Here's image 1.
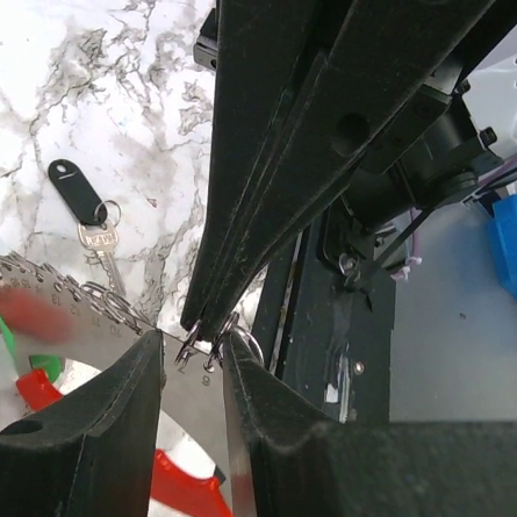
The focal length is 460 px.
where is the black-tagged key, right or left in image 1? left
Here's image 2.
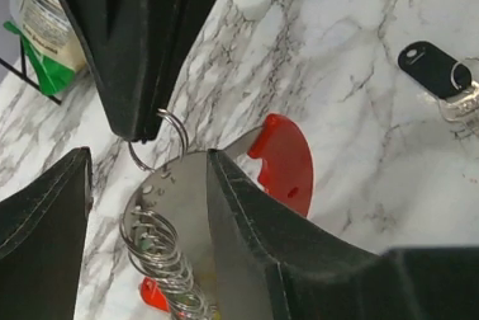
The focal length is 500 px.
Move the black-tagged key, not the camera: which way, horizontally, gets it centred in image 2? left
